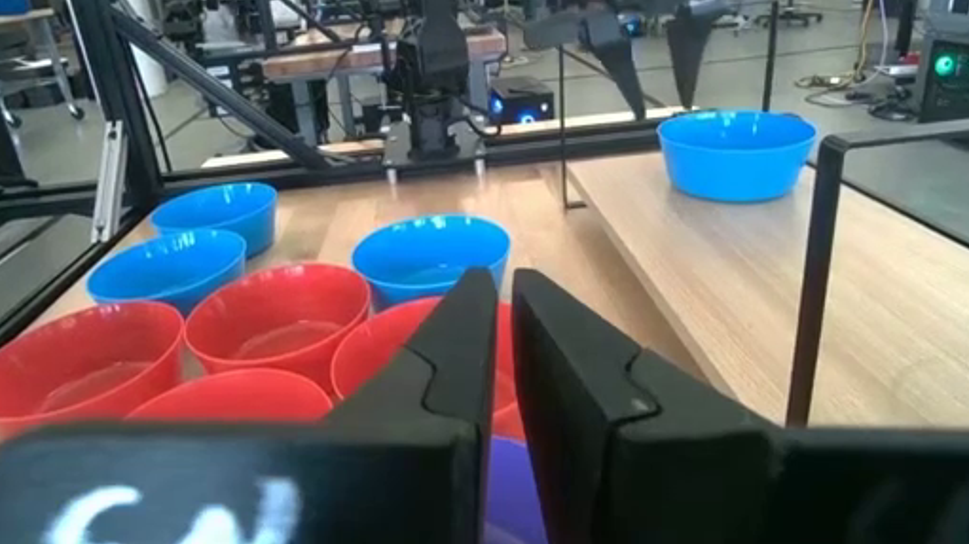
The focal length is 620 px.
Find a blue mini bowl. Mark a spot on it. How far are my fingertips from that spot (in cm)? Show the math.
Where the fingertips would meet: at (507, 305), depth ~ 10.9 cm
Blue mini bowl: at (215, 205), depth ~ 60.1 cm
Forward = object depth - fingertip depth = 60.1 - 10.9 = 49.2 cm
Right of the fingertips ~ -23.7 cm
Down from the fingertips ~ -1.3 cm
Straight-line distance = sqrt(forward**2 + right**2 + down**2) = sqrt(49.2**2 + (-23.7)**2 + (-1.3)**2) = 54.6 cm
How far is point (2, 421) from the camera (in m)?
0.322
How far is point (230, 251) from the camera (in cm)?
49.9
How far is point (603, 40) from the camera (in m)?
0.469
